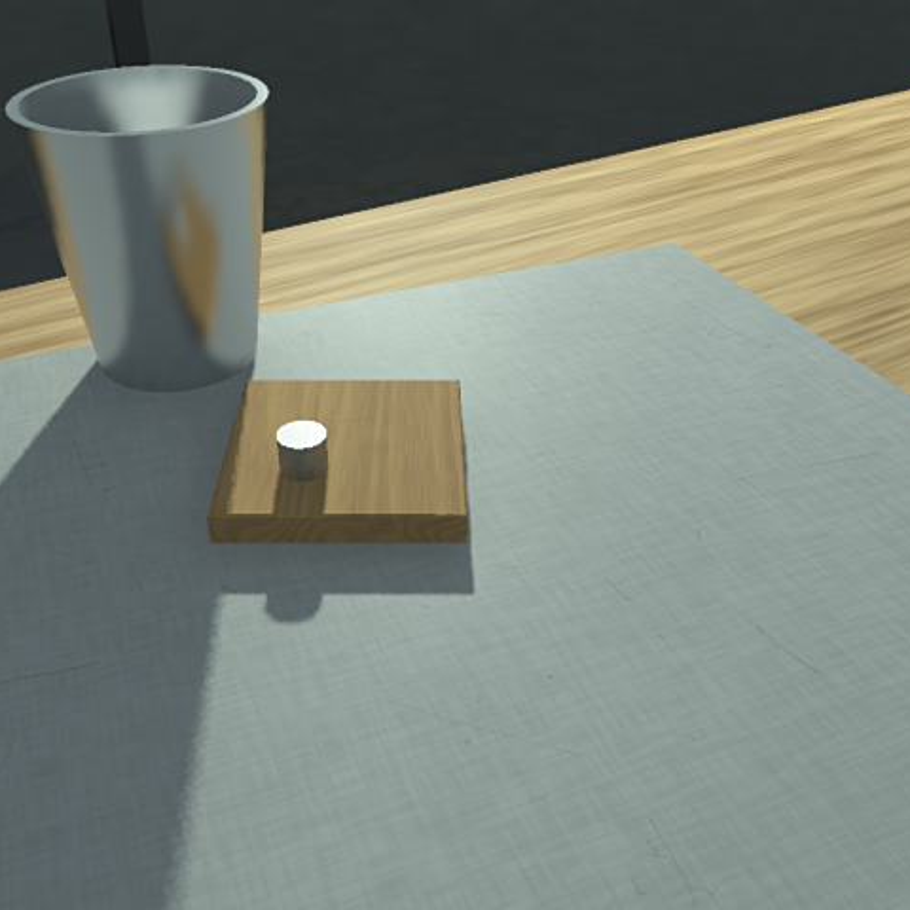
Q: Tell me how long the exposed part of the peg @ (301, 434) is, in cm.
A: 1
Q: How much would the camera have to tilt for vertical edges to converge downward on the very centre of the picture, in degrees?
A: 56
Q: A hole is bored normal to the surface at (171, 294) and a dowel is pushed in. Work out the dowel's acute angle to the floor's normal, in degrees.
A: 83
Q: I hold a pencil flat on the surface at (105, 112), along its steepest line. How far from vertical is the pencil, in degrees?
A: 8
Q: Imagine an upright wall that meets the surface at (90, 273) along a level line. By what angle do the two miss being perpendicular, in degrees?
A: 82
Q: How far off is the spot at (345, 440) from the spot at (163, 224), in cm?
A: 7
